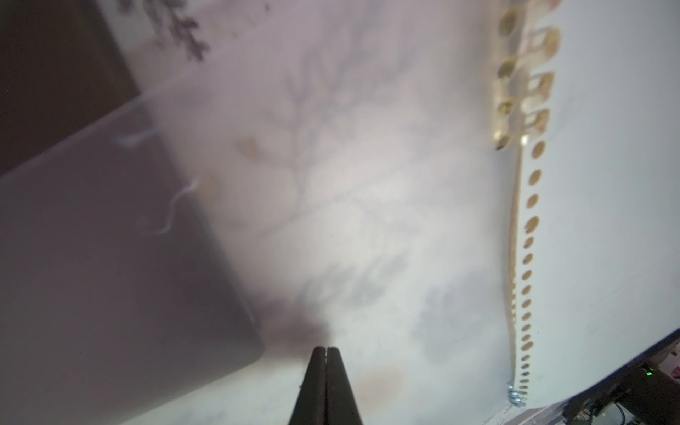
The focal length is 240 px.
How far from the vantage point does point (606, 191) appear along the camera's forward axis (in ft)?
0.336

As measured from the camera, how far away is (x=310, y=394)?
68 mm

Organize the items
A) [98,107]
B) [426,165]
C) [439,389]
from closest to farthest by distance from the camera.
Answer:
[98,107], [426,165], [439,389]

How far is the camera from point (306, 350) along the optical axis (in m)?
0.093

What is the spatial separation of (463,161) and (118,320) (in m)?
0.113

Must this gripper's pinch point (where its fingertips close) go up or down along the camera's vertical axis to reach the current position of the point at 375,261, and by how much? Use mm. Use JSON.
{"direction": "up", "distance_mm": 36}

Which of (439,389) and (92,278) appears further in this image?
(439,389)

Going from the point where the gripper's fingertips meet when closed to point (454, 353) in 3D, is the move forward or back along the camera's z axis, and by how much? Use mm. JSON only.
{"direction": "forward", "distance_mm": 33}

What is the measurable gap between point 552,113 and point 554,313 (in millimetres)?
117

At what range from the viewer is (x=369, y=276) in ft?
0.288

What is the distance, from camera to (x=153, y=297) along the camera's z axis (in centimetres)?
6.8

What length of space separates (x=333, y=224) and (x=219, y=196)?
0.108 feet

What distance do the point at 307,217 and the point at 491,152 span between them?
0.209 feet

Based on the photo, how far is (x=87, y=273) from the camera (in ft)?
0.199

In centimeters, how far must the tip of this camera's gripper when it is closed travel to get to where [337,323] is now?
1.4

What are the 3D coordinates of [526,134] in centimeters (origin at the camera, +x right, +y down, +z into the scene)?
(6.4, -2.7, 7.8)

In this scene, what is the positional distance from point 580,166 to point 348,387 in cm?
11.4

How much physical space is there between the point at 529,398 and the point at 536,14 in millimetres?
249

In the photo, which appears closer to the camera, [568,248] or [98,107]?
[98,107]

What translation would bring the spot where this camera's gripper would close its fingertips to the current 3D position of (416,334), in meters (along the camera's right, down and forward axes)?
(0.040, 0.000, 0.016)

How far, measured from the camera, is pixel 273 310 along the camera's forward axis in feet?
0.264

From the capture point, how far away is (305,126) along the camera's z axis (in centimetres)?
6.2

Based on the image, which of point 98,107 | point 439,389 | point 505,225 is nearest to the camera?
point 98,107

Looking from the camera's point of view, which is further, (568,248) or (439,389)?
(439,389)

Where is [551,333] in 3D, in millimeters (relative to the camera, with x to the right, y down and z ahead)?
(137, 65, 147)

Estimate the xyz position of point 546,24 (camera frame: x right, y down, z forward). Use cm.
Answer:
(5.8, -4.9, 6.4)

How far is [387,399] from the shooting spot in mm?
130
